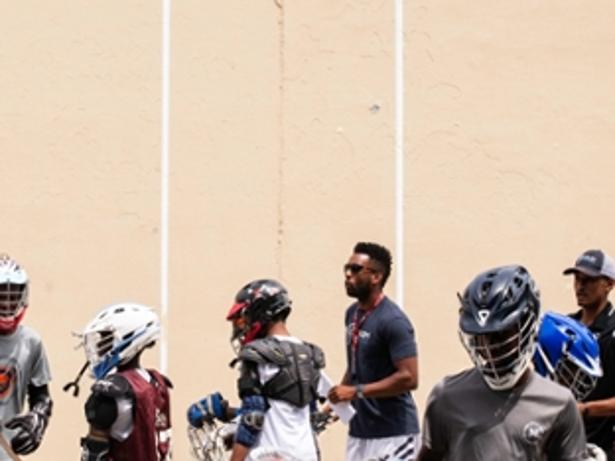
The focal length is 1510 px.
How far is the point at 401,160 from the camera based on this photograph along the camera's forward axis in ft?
44.2

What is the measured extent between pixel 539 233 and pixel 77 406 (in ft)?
14.4

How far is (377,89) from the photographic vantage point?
1354 centimetres

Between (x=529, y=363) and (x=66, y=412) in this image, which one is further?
(x=66, y=412)

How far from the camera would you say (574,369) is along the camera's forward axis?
684 centimetres

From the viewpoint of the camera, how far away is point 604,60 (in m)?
13.7

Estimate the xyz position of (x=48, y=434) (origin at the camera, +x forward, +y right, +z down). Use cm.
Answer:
(1335, -230, 181)

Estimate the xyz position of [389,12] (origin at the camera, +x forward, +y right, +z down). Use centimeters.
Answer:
(1358, 73, -195)

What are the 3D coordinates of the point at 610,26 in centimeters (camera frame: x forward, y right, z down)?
(1368, 272, -184)

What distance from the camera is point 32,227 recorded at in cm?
1330

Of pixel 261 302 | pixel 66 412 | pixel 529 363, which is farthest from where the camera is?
pixel 66 412

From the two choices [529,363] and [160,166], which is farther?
[160,166]

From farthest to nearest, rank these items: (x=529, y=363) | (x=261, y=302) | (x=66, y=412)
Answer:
(x=66, y=412) > (x=261, y=302) > (x=529, y=363)

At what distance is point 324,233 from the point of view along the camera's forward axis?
13.4m

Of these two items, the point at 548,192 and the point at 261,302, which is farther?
the point at 548,192

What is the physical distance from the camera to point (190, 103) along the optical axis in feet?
44.0

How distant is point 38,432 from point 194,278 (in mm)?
5957

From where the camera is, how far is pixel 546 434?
542 centimetres

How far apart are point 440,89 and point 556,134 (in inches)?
44.0

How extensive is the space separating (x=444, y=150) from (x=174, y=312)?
9.20 feet

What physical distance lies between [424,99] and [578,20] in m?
1.57

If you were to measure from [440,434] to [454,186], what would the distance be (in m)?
8.10

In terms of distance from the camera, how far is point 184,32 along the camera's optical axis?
13.5 metres
